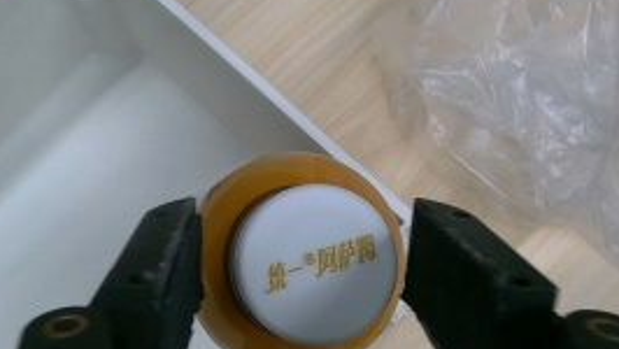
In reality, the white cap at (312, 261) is 2.6cm wide.
